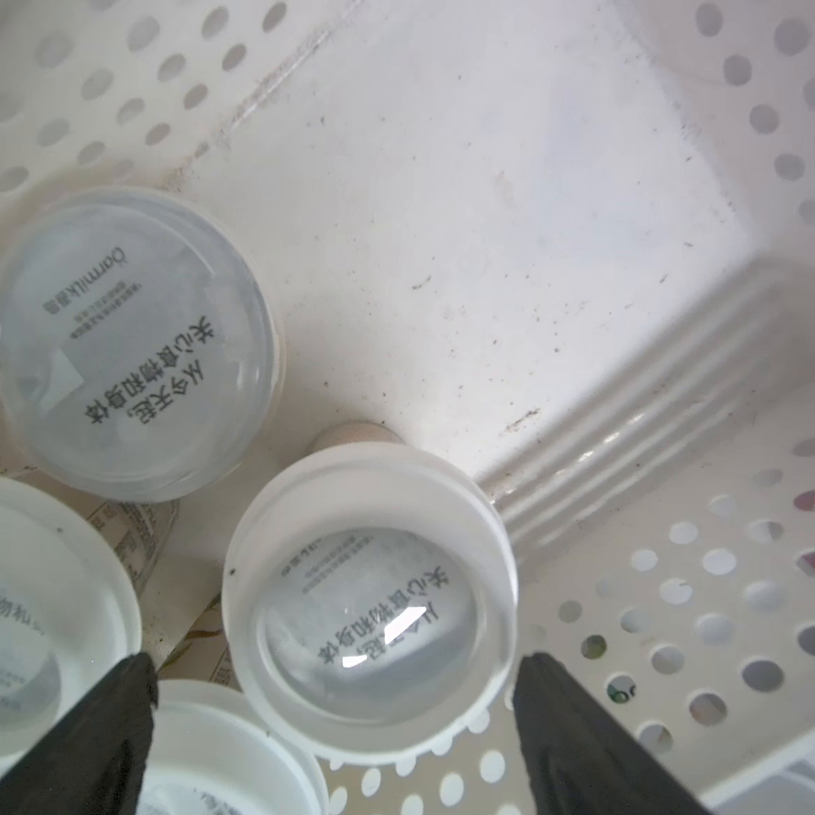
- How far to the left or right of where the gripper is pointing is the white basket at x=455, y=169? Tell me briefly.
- Best guess: 1.5 in to the right.
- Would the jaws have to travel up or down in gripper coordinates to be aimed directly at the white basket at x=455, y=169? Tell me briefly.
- Go up.
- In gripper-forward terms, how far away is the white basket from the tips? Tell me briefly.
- That'd be 4.3 in.
